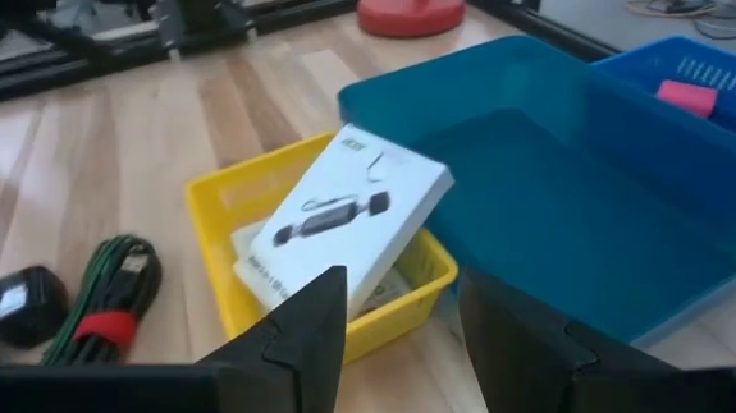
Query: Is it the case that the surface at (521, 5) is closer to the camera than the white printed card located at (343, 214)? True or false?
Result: False.
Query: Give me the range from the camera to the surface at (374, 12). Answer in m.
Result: It's 0.554 m away.
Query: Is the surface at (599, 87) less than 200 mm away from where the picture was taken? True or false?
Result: False.
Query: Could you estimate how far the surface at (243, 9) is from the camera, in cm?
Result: The camera is 61.1 cm from the surface at (243, 9).
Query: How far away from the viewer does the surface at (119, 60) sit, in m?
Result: Maybe 0.552 m.
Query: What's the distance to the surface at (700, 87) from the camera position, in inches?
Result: Somewhere near 13.6 in.
